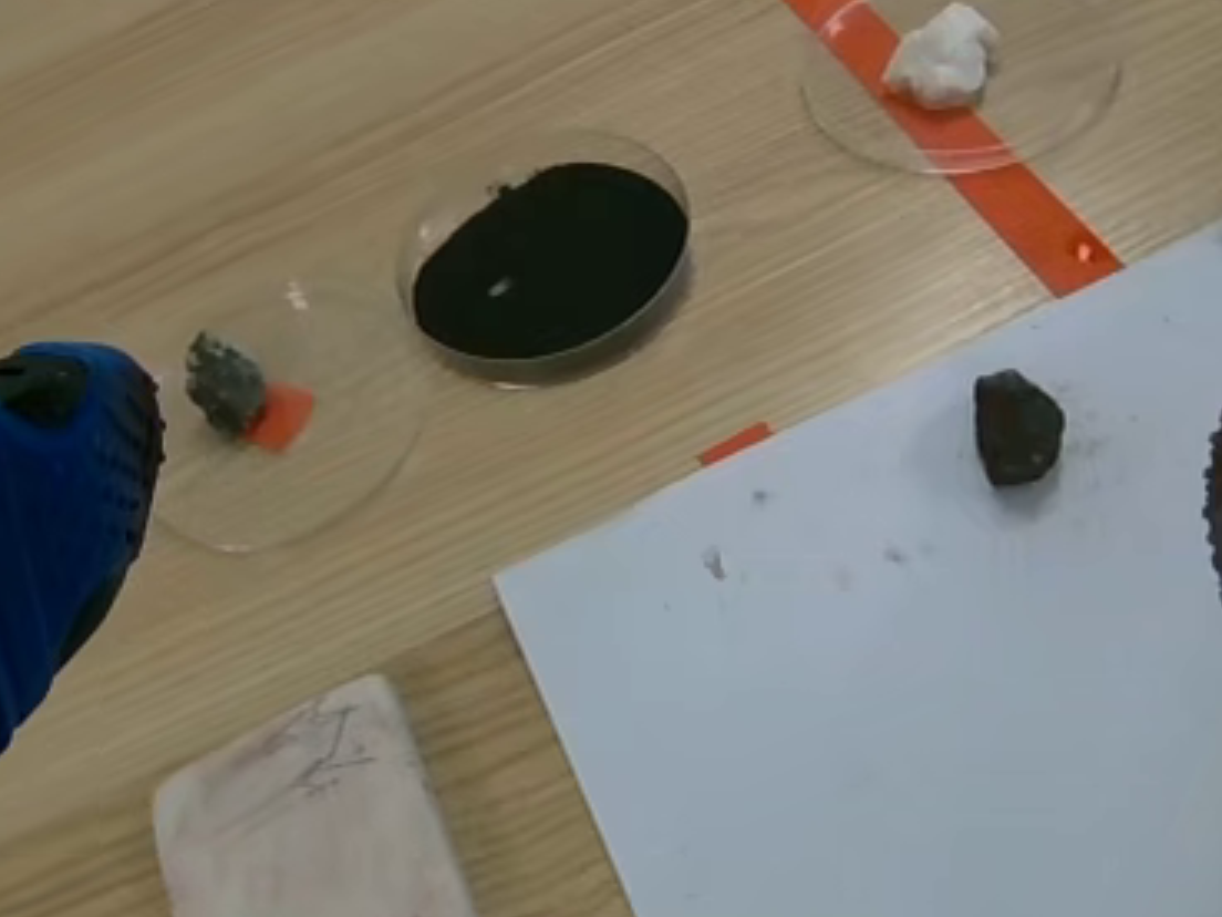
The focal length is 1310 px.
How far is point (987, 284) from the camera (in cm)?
34.7
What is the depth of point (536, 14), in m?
0.464
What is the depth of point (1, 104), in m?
0.514
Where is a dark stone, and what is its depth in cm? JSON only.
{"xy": [1014, 416], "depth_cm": 30.2}
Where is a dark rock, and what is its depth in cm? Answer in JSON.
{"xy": [227, 383], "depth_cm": 37.4}
